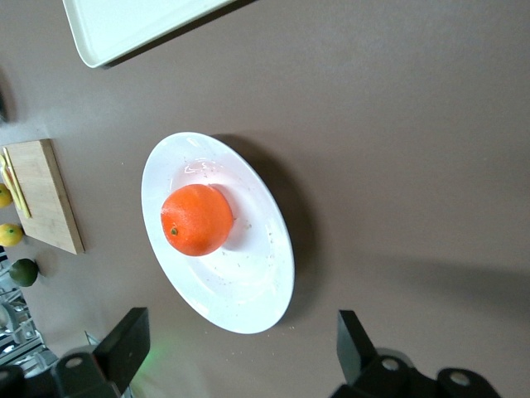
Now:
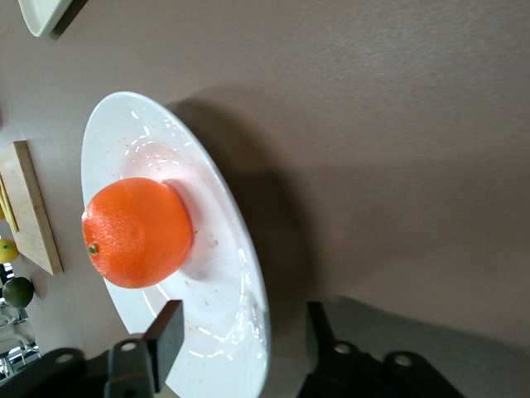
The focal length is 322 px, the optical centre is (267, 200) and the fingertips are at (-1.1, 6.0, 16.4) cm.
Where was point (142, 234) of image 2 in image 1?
[209, 221]
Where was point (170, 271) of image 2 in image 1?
[220, 244]
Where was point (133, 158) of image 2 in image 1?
[186, 169]
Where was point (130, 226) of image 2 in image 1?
[201, 217]
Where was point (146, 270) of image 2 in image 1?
[210, 244]
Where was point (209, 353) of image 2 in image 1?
[240, 299]
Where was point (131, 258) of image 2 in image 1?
[202, 237]
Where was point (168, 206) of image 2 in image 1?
[220, 202]
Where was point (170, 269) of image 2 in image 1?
[220, 243]
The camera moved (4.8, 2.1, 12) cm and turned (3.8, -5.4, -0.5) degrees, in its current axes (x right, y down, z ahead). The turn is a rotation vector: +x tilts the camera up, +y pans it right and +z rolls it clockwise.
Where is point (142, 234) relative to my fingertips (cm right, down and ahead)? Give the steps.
Same point in image 1: (209, 221)
Lens distortion: small
With the camera's turn undone = (209, 221) rotated by (-3.8, 5.4, 0.5) degrees = (239, 242)
Disparity in x = 239 - 142 = 97 px
Pixels from centre = 239 - 267 = -28 px
Depth = (focal length * move right - pixels from centre * move ahead) / disparity = (322 * 4.8 - (-28) * 12) / 97 = (1545.6 - (-336)) / 97 = 1881.6 / 97 = 19.4 cm
Right of the camera = (x - centre x) * depth / focal length = (142 - 267) * 19.4 / 322 = -7.5 cm
Down from the camera = (y - centre y) * depth / focal length = (234 - 200) * 19.4 / 322 = 2.0 cm
From the fingertips = (right, down, depth) - fingertips = (-7.5, 2.0, 19.4) - (-1.1, 6.0, 16.4) = (-6.4, -4.0, 3.0) cm
Is that point where the fingertips would close? no
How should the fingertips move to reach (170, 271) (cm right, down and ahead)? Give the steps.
Same point in image 1: (220, 244)
Lens distortion: small
With the camera's turn undone = (220, 244) rotated by (-3.8, 5.4, 0.5) degrees = (250, 265)
Disparity in x = 250 - 170 = 80 px
Pixels from centre = 250 - 267 = -17 px
Depth = (focal length * move right - pixels from centre * move ahead) / disparity = (322 * 4.8 - (-17) * 12) / 80 = (1545.6 - (-204)) / 80 = 1749.6 / 80 = 21.9 cm
Right of the camera = (x - centre x) * depth / focal length = (170 - 267) * 21.9 / 322 = -6.6 cm
Down from the camera = (y - centre y) * depth / focal length = (271 - 200) * 21.9 / 322 = 4.8 cm
From the fingertips = (right, down, depth) - fingertips = (-6.6, 4.8, 21.9) - (-1.1, 6.0, 16.4) = (-5.5, -1.2, 5.5) cm
Is that point where the fingertips would close? no
